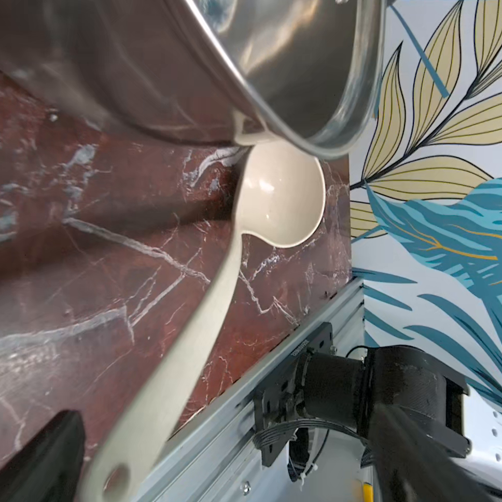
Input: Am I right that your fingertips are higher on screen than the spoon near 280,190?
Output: no
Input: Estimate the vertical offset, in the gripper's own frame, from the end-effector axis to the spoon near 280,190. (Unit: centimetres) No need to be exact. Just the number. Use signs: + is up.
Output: -3
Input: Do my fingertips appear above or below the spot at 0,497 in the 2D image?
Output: above
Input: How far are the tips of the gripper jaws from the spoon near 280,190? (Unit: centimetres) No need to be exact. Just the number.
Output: 24
